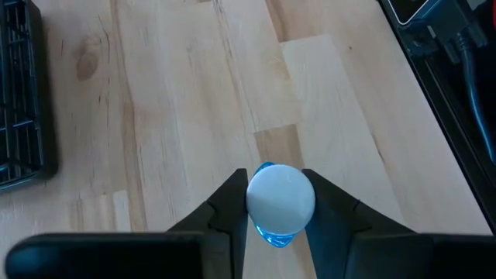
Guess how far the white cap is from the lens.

8.0 centimetres

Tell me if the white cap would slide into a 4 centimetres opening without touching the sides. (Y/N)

Y

